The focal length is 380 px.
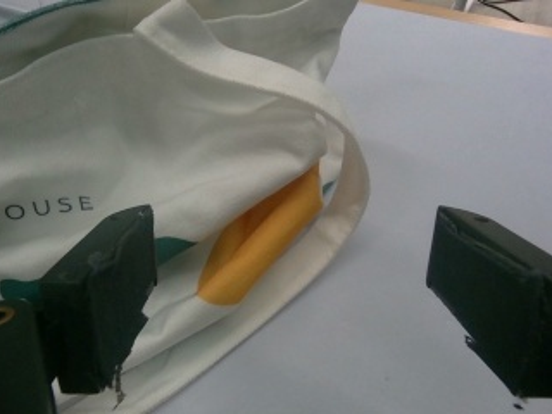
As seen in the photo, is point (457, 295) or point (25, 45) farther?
point (25, 45)

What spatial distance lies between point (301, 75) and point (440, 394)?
0.157m

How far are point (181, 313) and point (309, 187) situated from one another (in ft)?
0.291

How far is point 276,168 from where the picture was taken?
176 mm

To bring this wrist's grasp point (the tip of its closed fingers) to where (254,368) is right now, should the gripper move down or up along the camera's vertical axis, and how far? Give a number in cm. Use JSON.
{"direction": "down", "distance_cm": 7.1}

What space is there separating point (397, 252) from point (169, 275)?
12.6cm

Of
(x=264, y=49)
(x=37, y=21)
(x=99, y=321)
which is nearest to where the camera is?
(x=99, y=321)

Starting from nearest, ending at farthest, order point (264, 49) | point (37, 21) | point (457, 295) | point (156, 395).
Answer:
point (457, 295), point (37, 21), point (156, 395), point (264, 49)

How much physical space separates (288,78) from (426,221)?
12.1 cm

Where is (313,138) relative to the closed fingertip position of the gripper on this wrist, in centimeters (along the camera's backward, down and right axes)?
(-6.2, -3.8, 1.3)

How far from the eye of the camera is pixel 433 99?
28.9 cm

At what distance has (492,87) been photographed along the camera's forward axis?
0.960 feet

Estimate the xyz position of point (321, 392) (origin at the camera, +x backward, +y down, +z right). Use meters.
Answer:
(-0.172, 0.085, 0.021)

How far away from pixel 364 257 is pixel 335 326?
0.043m

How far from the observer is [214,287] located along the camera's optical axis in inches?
6.83

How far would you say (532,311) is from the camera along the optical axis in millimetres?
69

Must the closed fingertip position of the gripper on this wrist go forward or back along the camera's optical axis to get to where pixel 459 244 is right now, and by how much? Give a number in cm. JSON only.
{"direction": "back", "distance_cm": 2.8}

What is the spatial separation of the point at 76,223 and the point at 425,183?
8.12 inches

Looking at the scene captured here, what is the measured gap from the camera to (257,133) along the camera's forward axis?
18.0 cm

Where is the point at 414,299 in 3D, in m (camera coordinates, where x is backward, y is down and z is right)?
(-0.197, 0.048, 0.072)

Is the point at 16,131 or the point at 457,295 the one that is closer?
the point at 457,295

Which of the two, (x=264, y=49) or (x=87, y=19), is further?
(x=264, y=49)

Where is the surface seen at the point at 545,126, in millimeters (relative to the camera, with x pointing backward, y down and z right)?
(-264, -55, 185)

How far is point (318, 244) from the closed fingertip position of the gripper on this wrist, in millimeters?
95

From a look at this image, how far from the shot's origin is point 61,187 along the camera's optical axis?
181 millimetres

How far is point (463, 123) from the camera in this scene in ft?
0.890

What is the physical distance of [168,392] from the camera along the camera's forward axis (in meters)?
0.170
